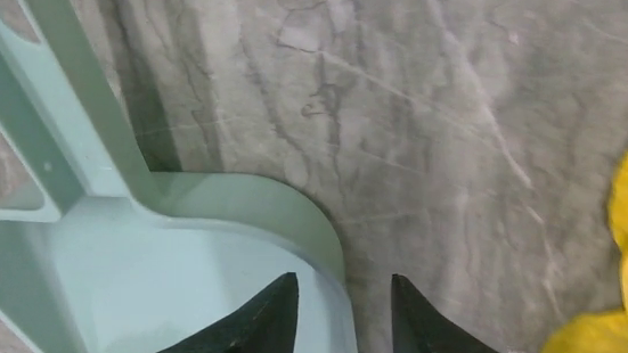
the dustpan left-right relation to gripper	left
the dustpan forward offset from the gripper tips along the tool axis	24 millimeters
